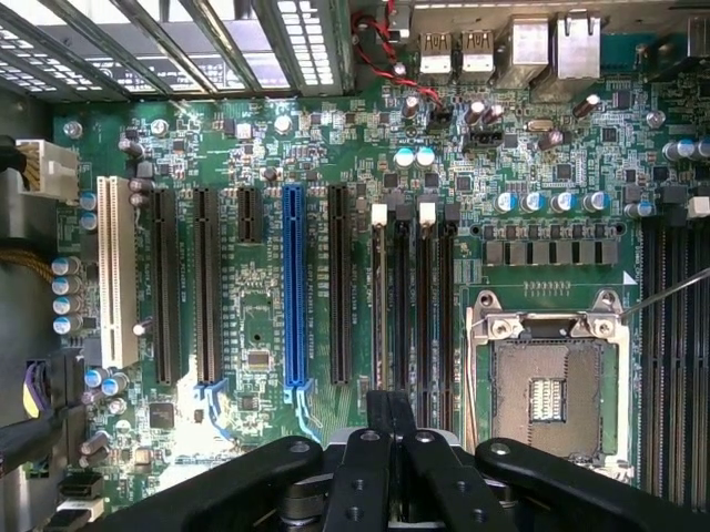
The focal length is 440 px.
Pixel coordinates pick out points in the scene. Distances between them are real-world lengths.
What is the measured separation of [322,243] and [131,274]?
0.090m

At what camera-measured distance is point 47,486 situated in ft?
0.665

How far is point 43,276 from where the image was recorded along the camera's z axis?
0.203 meters

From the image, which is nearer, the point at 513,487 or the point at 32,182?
the point at 513,487

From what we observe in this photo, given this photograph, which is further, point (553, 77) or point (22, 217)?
point (22, 217)

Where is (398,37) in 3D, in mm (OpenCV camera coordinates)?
(18, -94, 174)

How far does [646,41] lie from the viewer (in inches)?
7.43

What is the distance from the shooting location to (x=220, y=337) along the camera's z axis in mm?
206

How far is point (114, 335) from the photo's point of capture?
19.3cm

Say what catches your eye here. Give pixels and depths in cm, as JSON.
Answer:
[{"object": "open processor socket", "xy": [549, 387], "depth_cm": 20.1}]

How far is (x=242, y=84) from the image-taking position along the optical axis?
19.2cm

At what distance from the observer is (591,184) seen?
19.9 cm

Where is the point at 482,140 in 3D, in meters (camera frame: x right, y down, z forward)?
(0.057, -0.058, 0.194)

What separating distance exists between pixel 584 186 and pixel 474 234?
0.055m

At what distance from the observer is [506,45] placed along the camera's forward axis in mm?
177

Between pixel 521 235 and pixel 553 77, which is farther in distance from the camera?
pixel 521 235

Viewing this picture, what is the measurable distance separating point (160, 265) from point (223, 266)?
1.11 inches

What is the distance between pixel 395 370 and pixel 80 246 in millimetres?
160
